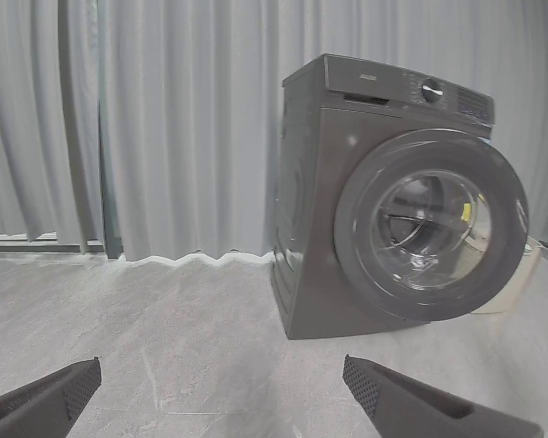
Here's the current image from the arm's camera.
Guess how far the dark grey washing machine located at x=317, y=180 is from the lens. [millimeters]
634 mm
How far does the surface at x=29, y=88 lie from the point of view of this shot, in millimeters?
757 mm
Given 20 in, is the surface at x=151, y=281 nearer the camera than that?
no
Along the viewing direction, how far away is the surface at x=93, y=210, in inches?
42.0 in
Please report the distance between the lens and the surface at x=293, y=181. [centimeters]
79.5 cm
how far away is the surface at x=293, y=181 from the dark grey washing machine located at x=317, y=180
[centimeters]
16.8 cm
